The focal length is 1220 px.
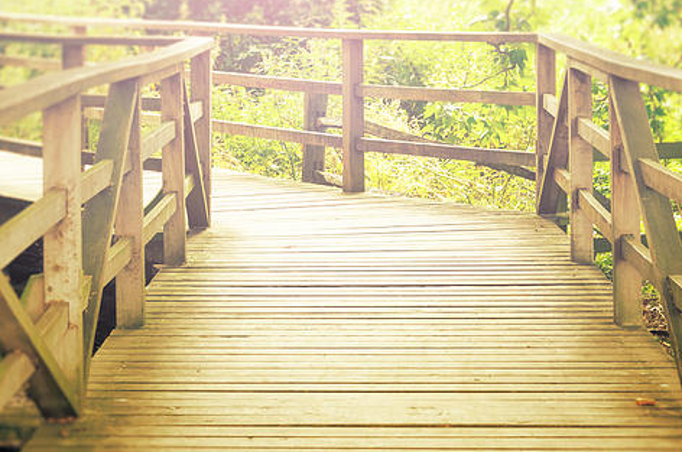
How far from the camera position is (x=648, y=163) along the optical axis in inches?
147

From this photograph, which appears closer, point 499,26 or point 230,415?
point 230,415

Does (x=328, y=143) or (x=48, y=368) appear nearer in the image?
(x=48, y=368)

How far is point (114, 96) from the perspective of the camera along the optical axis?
3936 mm

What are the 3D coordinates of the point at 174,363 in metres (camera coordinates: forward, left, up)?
(3.90, 0.54, -0.44)

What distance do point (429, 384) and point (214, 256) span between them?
2.08 metres

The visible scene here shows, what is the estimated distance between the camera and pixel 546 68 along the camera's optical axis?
6.48m

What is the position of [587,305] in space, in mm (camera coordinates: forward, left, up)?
(4658, -950, -306)

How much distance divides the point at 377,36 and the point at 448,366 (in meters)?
3.67

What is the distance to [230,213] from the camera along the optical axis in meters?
6.95

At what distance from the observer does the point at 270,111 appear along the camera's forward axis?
40.1 ft

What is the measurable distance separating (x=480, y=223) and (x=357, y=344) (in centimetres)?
245

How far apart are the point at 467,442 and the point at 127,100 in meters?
1.60

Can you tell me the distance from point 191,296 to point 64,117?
1.74 m

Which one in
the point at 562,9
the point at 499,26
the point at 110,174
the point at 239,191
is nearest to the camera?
the point at 110,174

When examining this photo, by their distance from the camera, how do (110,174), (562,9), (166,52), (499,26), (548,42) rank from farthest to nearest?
(562,9) > (499,26) > (548,42) > (166,52) > (110,174)

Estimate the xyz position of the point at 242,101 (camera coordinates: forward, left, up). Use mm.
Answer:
(12212, 981, 1230)

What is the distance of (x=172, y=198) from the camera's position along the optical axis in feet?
16.9

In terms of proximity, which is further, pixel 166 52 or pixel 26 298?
pixel 166 52

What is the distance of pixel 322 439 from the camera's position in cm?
319

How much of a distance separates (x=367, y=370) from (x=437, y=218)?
2.90 metres

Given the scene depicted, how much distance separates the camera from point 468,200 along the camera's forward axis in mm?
10246

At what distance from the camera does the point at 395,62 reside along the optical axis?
11.8 m
